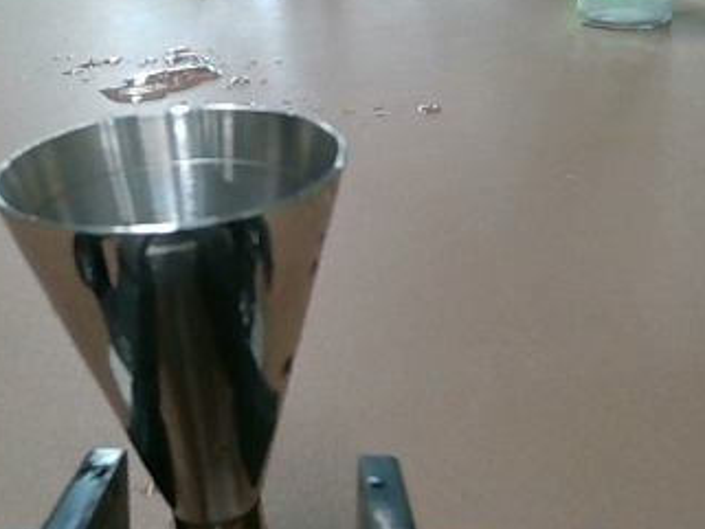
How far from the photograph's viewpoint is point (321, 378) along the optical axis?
0.268m

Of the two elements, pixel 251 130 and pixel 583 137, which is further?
pixel 583 137

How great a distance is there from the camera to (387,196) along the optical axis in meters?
0.394

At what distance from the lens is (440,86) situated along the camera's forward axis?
548mm

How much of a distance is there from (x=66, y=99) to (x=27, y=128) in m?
0.063

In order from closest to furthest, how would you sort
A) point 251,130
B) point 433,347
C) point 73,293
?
point 73,293 → point 251,130 → point 433,347

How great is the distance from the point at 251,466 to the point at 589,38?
23.05 inches

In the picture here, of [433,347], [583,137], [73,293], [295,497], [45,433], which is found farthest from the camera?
[583,137]

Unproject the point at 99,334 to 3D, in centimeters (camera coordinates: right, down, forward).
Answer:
(-3.2, 0.9, 10.8)

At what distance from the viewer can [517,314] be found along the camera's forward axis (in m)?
0.298

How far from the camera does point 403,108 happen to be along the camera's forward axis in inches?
20.02

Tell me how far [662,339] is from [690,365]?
1.6 cm

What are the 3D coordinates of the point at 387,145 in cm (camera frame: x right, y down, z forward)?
(1.8, -6.3, 45.1)

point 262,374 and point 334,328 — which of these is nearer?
point 262,374

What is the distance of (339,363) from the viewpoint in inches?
10.84

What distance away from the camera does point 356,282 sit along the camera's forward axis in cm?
32.2

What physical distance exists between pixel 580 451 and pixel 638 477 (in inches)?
0.62

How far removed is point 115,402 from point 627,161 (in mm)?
352

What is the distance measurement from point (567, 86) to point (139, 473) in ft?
1.299

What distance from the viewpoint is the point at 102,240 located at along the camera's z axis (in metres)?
0.098

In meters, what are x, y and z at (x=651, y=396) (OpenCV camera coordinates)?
(0.086, 0.038, 0.256)

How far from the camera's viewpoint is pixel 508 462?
0.764ft

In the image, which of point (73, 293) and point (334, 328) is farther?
point (334, 328)
